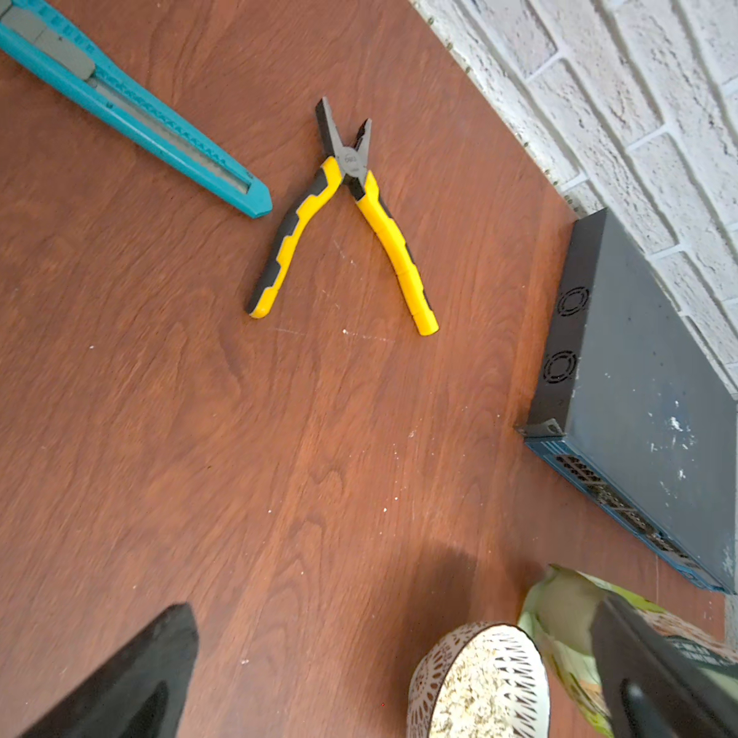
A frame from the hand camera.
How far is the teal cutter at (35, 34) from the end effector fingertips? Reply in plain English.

The distance from the fingertips to the teal cutter at (35, 34) is 28.5cm.

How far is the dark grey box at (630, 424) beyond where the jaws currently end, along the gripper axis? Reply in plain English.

The forward distance from the fingertips along the gripper's axis to the dark grey box is 31.5cm.

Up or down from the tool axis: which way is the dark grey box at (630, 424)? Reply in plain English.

To aim directly at the dark grey box at (630, 424), the end effector must shift, in its own frame, down.

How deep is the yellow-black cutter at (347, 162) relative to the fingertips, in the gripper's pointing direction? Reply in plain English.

The yellow-black cutter at (347, 162) lies ahead of the gripper tips, along the gripper axis, by 26.8cm.

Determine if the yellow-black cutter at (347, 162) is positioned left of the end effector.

Yes.

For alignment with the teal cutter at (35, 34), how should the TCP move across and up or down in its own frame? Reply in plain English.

The sideways and vertical offset from the gripper's axis to the teal cutter at (35, 34) is 17.1cm to the left and 13.7cm up.

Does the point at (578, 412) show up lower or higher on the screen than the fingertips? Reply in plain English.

In the image, the point at (578, 412) appears higher than the fingertips.

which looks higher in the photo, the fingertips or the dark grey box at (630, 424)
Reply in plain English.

In the photo, the dark grey box at (630, 424) appears higher than the fingertips.

